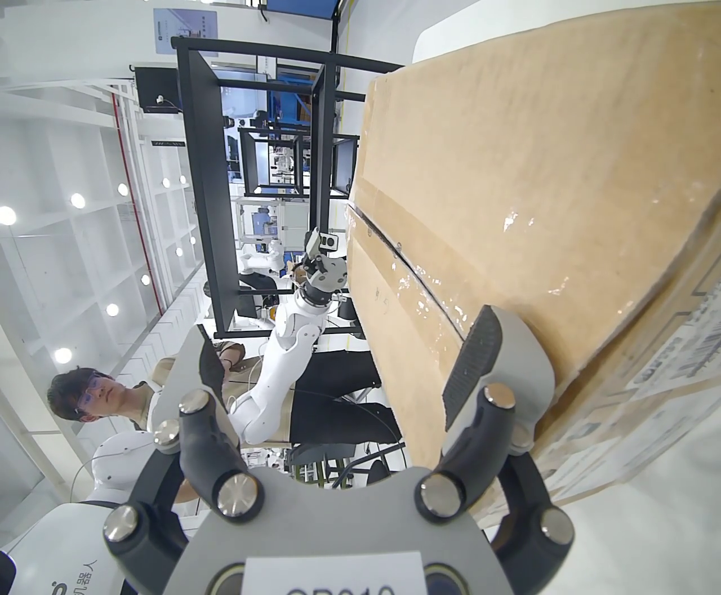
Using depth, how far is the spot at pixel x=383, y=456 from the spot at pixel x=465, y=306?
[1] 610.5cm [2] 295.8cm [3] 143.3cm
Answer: [3] 143.3cm
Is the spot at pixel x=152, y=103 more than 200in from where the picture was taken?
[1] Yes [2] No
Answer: [2] No
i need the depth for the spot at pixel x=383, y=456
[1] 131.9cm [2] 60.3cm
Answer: [1] 131.9cm
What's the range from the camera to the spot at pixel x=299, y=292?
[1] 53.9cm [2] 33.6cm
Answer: [1] 53.9cm
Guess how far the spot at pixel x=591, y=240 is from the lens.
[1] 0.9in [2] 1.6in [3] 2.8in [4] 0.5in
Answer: [3] 2.8in
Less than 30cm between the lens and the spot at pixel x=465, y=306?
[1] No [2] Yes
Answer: [2] Yes
